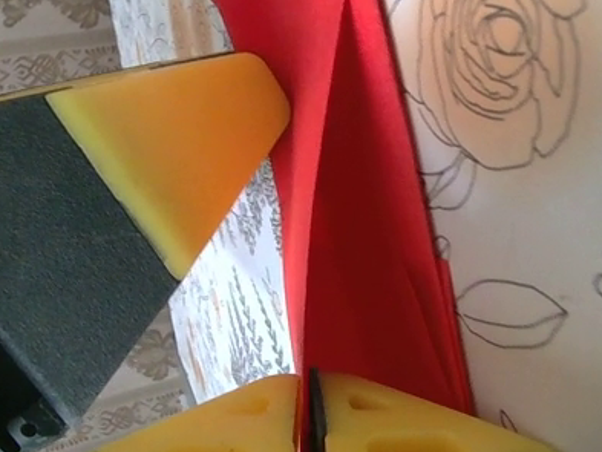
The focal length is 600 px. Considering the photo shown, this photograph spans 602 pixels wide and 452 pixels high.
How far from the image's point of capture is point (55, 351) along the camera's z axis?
0.328 feet

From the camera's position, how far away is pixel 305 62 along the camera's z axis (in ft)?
0.32

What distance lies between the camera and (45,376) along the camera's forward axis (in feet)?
0.33

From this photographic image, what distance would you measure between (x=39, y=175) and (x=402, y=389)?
0.06 m

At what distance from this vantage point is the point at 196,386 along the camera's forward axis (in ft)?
1.71

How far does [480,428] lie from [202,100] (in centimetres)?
6.4

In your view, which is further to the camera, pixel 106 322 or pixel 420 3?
pixel 106 322

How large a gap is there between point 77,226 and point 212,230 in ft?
0.07

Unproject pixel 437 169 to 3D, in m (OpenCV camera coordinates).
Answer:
(0.018, -0.007, 0.077)

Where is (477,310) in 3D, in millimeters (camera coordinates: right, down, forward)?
(22, 10, 76)

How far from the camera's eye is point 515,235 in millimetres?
65

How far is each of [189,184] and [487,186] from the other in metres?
0.05

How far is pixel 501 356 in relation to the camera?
0.07 metres

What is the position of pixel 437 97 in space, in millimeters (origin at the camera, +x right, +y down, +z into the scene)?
(17, -16, 73)

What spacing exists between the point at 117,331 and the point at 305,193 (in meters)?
0.04

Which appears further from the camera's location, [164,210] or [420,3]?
[164,210]

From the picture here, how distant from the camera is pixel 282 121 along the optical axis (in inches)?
4.31

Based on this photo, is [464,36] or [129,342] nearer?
[464,36]

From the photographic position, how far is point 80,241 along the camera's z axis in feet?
0.31

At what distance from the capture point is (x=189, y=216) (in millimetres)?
97

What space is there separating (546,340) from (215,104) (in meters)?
0.06
